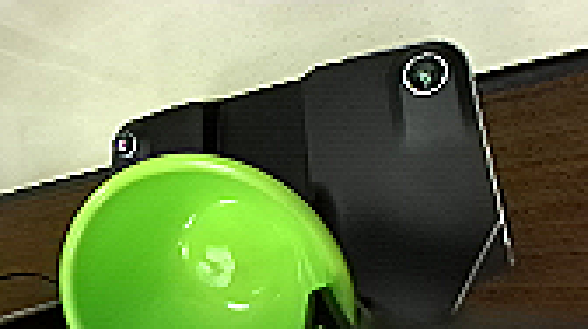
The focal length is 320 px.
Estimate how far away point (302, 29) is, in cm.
79.2
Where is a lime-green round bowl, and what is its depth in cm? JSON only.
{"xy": [201, 250], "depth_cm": 16.9}
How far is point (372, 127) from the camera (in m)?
0.43
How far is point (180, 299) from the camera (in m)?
0.16
